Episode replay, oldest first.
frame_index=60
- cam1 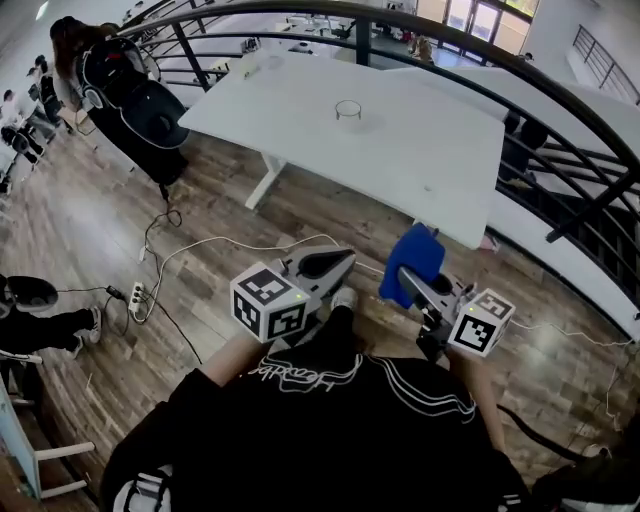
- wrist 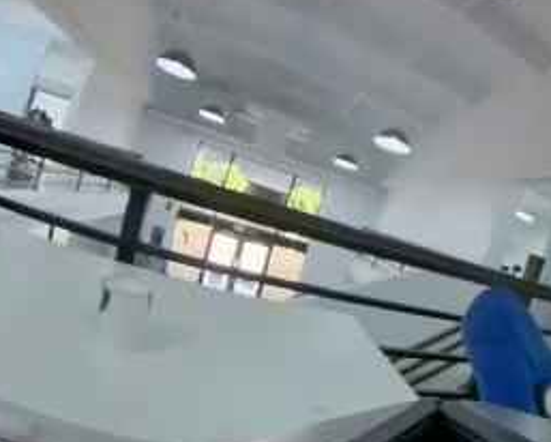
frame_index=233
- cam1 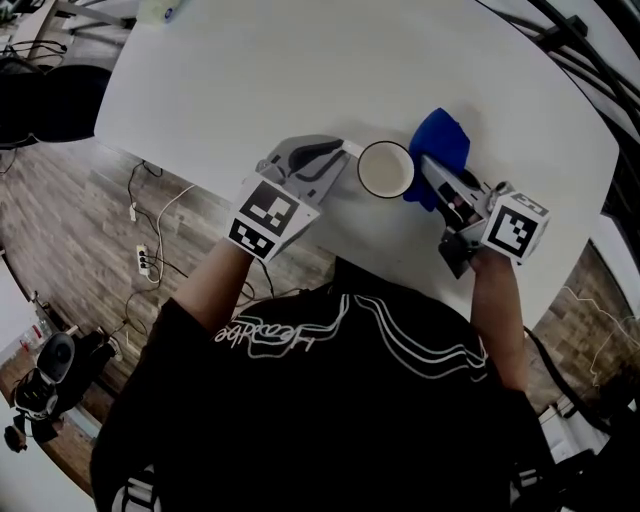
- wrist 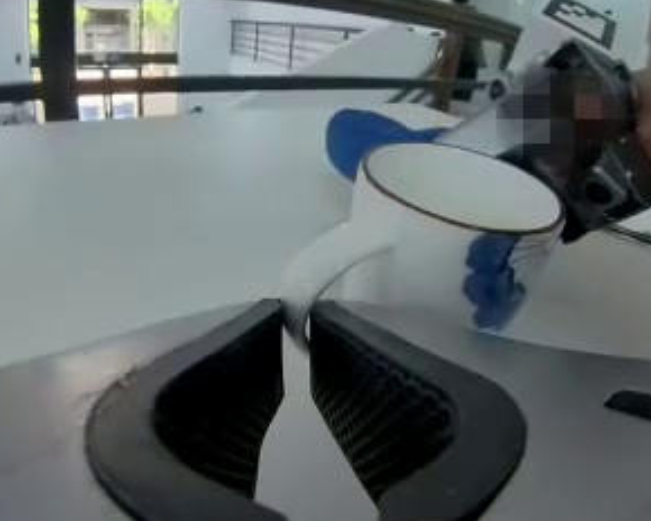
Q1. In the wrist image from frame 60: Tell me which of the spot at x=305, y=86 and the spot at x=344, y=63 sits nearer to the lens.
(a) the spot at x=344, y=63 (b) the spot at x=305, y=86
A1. (a) the spot at x=344, y=63

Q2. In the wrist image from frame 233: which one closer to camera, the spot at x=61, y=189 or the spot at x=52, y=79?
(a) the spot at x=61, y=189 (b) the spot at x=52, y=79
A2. (a) the spot at x=61, y=189

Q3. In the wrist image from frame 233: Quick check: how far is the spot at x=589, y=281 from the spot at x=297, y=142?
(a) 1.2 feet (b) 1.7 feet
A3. (a) 1.2 feet

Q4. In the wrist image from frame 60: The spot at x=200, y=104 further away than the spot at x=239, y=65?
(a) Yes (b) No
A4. (a) Yes

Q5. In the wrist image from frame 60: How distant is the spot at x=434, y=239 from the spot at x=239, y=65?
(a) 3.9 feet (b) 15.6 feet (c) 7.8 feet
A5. (b) 15.6 feet

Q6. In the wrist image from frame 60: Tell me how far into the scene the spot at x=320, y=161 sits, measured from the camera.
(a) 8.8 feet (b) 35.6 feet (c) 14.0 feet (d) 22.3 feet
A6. (d) 22.3 feet

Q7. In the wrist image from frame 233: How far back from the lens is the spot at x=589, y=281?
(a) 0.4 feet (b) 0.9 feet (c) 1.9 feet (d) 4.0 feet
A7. (b) 0.9 feet

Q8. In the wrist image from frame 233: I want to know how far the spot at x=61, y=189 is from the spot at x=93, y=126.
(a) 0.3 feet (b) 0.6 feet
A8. (b) 0.6 feet

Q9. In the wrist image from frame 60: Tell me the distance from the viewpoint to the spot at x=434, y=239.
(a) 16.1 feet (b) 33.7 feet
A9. (a) 16.1 feet

